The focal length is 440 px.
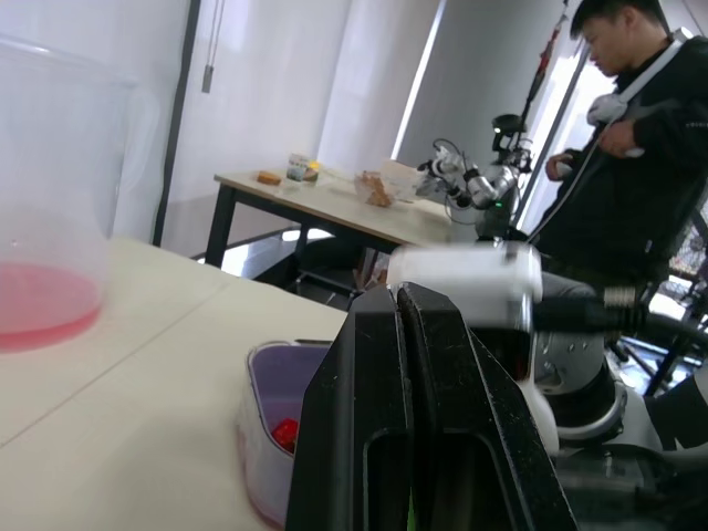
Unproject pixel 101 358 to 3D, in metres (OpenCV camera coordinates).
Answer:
(-0.248, 0.092, 0.417)

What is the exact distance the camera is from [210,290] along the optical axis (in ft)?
2.053

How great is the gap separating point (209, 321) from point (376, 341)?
20.07 inches

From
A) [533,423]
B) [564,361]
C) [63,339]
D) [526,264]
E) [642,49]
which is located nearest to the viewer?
[533,423]

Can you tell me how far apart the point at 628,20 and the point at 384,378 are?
1.251 m

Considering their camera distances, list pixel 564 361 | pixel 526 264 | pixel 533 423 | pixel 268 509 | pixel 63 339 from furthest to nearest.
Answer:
pixel 63 339
pixel 268 509
pixel 564 361
pixel 526 264
pixel 533 423

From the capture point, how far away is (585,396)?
0.243m

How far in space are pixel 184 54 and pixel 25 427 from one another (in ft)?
3.599

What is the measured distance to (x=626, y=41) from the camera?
0.993 metres

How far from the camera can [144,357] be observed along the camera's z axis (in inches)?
17.17

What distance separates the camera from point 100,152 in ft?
1.305

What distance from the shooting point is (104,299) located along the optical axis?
0.515 metres

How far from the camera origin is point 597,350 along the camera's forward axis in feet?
0.755

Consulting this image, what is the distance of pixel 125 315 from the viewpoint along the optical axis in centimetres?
49.5

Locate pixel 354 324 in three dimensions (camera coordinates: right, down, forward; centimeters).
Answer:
(0.0, 1.0, 7.2)

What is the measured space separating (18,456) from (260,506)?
0.569ft

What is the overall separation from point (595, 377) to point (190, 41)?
127.8cm

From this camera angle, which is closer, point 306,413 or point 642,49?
point 306,413

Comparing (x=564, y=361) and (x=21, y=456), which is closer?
(x=564, y=361)

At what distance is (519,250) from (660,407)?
0.259m

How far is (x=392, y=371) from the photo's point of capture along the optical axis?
63 mm

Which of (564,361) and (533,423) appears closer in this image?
(533,423)

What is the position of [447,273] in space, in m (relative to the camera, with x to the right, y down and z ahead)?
(0.025, 0.002, 0.118)
